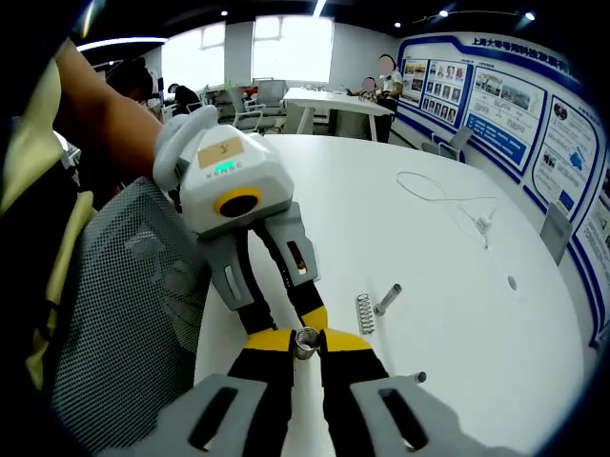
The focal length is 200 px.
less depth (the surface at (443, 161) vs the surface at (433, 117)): surface at (443, 161)
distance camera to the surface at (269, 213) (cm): 14.8
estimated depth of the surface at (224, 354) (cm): 18.5
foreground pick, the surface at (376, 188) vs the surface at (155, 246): surface at (155, 246)
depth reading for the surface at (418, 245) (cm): 33.0
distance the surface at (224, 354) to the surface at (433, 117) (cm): 368.5
